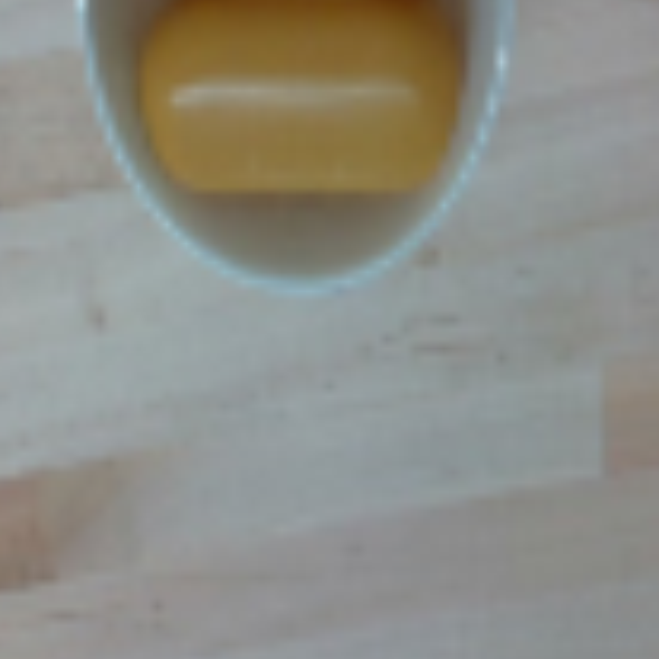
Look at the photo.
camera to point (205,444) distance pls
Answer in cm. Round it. Close to 40 cm.
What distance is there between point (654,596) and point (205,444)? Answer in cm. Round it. ~17 cm
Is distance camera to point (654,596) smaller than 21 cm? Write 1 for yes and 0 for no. 0
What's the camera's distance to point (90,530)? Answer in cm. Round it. About 42 cm from the camera.
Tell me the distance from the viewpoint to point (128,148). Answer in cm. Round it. I'd estimate 32 cm.
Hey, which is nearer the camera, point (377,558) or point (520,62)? Looks like point (520,62).
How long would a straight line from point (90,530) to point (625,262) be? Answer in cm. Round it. About 20 cm.
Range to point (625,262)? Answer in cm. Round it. It's 37 cm away.
